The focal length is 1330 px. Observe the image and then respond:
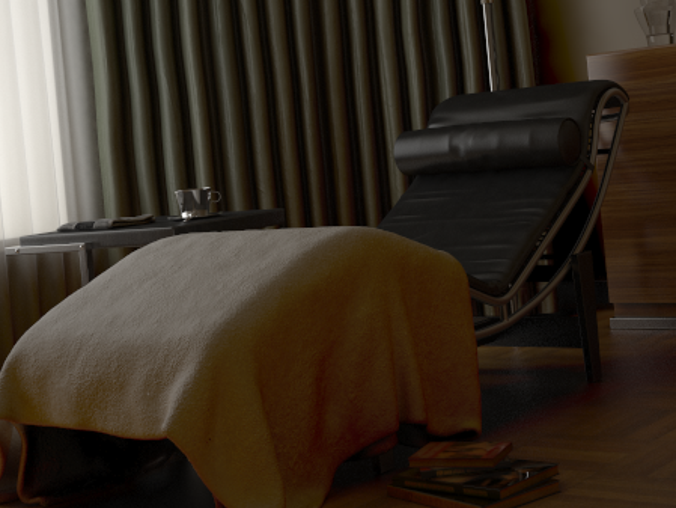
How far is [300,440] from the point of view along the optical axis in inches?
103

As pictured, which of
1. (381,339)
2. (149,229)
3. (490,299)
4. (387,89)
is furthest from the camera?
(387,89)

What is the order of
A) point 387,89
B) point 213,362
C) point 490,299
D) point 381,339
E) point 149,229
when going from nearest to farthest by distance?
point 213,362 → point 381,339 → point 490,299 → point 149,229 → point 387,89

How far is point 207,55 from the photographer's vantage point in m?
4.59

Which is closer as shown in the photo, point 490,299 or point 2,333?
point 490,299

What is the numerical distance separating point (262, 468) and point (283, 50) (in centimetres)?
234

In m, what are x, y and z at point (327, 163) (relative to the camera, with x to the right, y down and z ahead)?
(-0.04, -0.32, 4.72)

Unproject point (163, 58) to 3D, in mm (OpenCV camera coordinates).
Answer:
(-587, -661, 4508)

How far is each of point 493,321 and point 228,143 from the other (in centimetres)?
130

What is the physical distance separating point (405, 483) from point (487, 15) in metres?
1.97

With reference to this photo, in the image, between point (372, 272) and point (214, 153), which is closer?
point (372, 272)

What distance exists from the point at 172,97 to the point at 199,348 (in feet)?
7.08

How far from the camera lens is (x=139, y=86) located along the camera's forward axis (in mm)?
4518

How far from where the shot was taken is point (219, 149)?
461 cm

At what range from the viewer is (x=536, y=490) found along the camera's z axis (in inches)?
98.3

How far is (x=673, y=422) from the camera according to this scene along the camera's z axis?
2.96 meters

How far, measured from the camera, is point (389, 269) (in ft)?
9.33

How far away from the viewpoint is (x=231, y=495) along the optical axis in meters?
2.47

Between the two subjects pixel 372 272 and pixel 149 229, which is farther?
pixel 149 229

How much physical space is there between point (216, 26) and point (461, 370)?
1974 mm

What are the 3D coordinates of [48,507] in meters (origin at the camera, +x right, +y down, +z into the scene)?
(-0.59, 0.51, 2.87)

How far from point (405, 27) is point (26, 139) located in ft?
4.35

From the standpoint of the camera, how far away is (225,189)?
15.1ft
